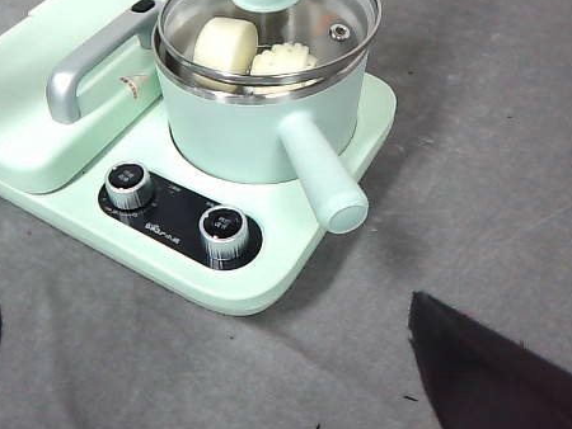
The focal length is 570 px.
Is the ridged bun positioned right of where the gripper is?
Yes
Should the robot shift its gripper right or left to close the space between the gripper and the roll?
Right
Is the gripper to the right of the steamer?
No
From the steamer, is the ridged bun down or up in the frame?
Up
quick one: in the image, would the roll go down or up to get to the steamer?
Down
